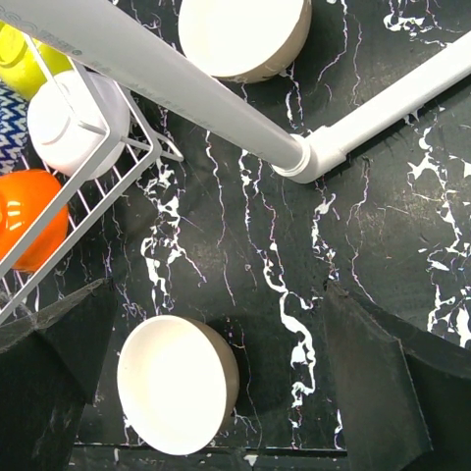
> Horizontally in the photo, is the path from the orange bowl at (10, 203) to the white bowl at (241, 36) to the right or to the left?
right
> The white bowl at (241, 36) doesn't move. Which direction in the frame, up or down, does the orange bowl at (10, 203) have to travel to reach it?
up
